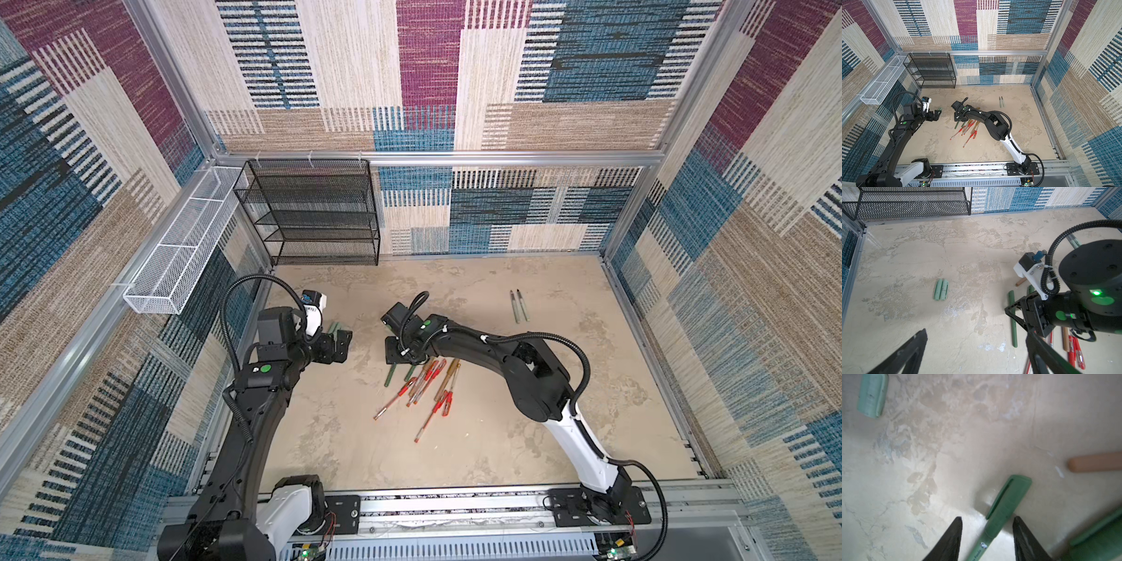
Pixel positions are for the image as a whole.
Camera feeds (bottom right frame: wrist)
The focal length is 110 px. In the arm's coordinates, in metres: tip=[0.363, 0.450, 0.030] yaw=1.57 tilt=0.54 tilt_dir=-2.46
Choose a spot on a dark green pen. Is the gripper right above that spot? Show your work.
Dark green pen: at (985, 544)
Spot straight below the gripper: (989, 520)
Offset right in the image ~ -0.004 m
Offset up in the image ~ -0.023 m
Image right, in the arm's axes = (cos(yaw), sin(yaw)) = (cos(1.57), sin(1.57)) = (0.001, 1.000)
Image up, in the arm's axes = (-sin(yaw), cos(yaw)) = (-1.000, 0.001)
Move = offset right * image right + offset up * image up = -0.004 * (0.001, 1.000) + (-0.023) * (-1.000, 0.001) = (0.023, -0.004) m
Target = tip + move = (0.363, 0.450) + (0.023, -0.004) = (0.386, 0.446) m
Length of the move = sqrt(0.023**2 + (-0.004)**2) = 0.023 m
Lined up (within 0.02 m)? 0.023 >= 0.02, so no
